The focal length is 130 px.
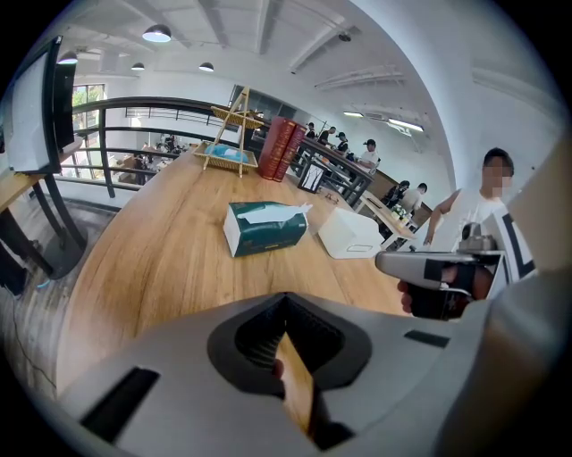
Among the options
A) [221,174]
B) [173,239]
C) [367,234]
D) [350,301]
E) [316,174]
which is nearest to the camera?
[173,239]

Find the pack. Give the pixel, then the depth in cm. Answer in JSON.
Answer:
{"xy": [266, 228], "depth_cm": 23.8}

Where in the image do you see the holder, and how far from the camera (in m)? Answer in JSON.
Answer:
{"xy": [351, 235], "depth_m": 0.326}

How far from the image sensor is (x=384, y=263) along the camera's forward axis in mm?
114

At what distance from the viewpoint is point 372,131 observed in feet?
13.32

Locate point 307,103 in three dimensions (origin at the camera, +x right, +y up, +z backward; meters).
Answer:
(0.851, 4.863, -4.155)

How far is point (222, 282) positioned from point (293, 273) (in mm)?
148

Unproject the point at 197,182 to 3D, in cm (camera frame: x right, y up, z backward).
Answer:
(-28.0, 14.3, -37.1)

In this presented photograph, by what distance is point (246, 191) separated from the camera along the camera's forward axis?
0.45 meters

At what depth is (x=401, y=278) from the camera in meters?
0.10

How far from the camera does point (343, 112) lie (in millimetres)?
4713

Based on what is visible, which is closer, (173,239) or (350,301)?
(173,239)

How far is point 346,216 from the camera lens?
380mm

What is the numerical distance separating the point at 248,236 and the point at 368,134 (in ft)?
21.02

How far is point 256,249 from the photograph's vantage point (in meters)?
0.26

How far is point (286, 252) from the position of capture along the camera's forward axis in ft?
1.06

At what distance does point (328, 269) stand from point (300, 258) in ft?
0.28

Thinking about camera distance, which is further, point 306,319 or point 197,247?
point 197,247

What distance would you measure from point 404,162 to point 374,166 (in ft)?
7.85
